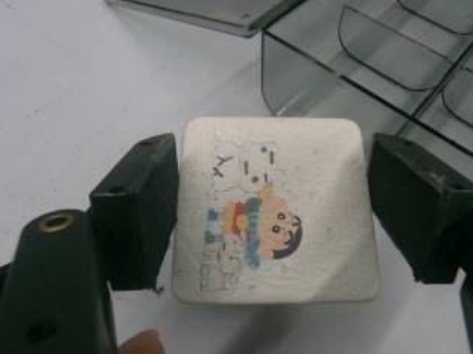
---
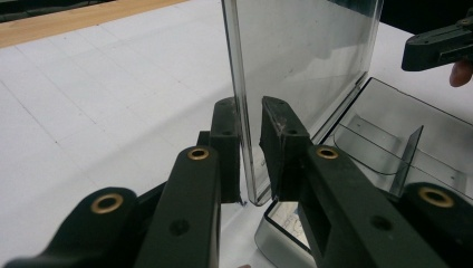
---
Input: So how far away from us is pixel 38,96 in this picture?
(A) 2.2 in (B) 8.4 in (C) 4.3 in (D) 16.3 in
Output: B
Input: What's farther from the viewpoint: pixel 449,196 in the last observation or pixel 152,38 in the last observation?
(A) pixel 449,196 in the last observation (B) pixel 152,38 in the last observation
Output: B
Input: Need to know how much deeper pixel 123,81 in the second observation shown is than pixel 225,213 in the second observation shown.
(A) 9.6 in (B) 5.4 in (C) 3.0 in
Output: C
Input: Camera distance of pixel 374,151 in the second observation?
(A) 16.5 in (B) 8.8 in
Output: B
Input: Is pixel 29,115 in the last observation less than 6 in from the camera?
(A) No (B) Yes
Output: A
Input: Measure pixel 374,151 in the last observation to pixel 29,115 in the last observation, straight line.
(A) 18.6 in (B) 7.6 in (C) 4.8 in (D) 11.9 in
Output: D
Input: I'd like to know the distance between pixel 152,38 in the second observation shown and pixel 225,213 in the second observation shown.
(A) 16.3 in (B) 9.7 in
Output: B
